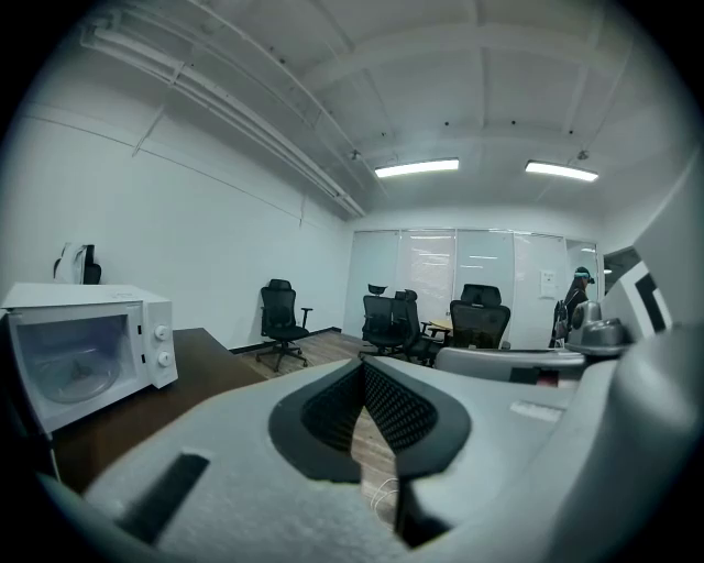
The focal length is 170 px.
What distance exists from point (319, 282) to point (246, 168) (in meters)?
2.209

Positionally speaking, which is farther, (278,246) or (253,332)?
(278,246)

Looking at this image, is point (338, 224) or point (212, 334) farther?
point (338, 224)

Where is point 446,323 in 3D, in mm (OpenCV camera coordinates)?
(1243, 641, 2144)

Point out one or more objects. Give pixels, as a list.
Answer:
- plate [73,374]
- microwave [89,341]

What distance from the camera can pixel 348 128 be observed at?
7.386ft

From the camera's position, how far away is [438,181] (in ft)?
9.800

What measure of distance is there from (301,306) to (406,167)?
2756 mm

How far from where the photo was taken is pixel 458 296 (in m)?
2.729

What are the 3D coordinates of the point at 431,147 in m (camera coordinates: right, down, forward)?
(1.278, -2.271, 2.301)

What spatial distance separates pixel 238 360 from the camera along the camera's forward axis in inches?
21.33

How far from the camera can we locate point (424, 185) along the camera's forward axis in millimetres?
3120

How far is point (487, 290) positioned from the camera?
47.43 inches

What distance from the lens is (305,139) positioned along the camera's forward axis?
7.295ft

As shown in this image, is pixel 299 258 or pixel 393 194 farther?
pixel 393 194

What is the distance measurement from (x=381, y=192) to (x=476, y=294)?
312.9 centimetres

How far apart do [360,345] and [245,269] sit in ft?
7.533

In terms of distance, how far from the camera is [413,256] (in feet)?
10.306
